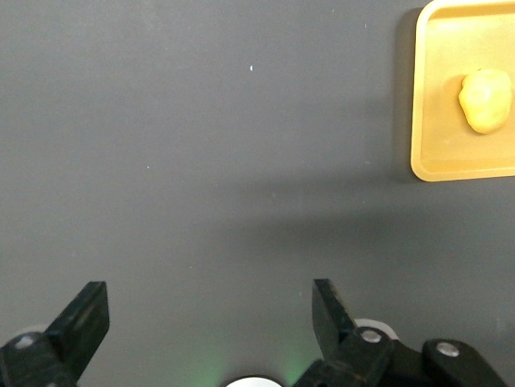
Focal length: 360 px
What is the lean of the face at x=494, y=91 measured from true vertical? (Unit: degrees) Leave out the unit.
75
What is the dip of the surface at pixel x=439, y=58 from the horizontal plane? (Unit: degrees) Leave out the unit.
0
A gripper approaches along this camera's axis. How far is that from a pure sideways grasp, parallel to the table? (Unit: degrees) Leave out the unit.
72
